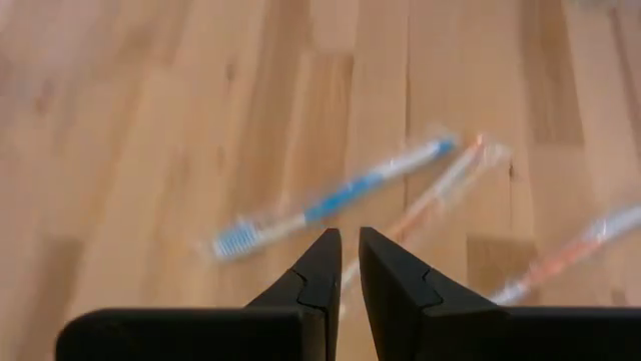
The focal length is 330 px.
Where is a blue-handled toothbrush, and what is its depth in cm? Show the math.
Location: (245, 237)
Endpoints: (215, 251), (455, 141)
Apparent size = sqrt((455 - 215)^2 + (251 - 141)^2) = 264 px
Actual size ≈ 19.3 cm
Depth = focal length * actual size / apparent size = 330 * 19.3 / 264 = 24.1 cm
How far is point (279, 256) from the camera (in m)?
0.224
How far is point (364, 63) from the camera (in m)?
0.270
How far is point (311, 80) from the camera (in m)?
0.267
